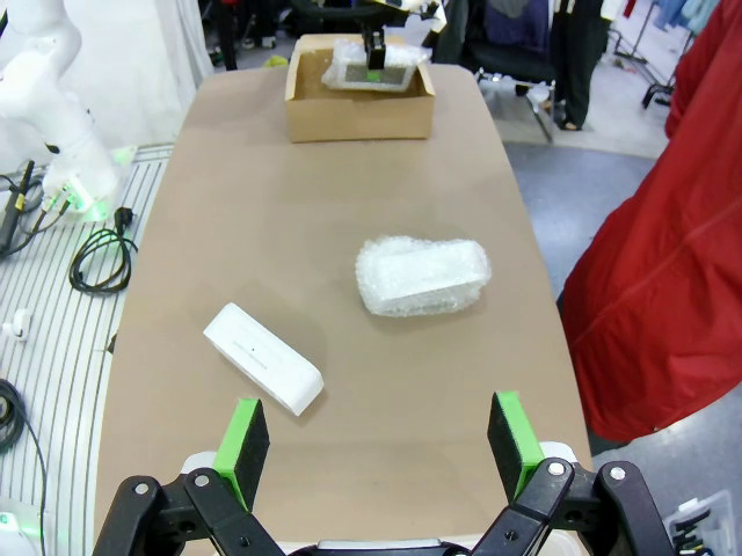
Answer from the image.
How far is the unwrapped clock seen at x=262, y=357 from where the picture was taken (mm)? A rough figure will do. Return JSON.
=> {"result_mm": 417}
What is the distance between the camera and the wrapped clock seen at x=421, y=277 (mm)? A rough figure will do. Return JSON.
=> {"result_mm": 462}
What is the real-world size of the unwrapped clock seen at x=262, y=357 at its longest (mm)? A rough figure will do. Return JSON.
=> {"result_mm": 139}
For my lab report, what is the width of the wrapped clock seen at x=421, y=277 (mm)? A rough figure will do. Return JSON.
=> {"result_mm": 89}
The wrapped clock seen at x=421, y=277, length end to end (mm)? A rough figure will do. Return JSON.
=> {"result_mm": 155}
